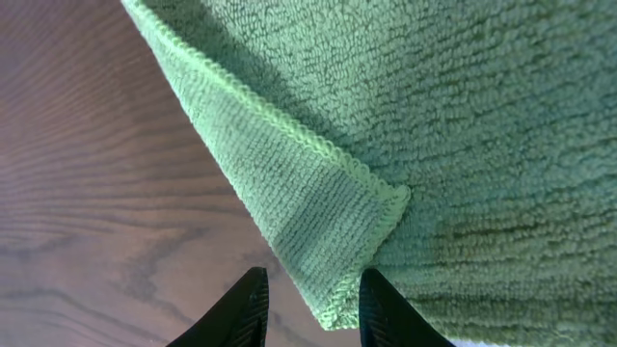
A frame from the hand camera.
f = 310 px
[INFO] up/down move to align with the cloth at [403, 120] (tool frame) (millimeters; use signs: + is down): -49
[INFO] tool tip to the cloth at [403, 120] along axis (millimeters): 9
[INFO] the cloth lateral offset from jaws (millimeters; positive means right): 25
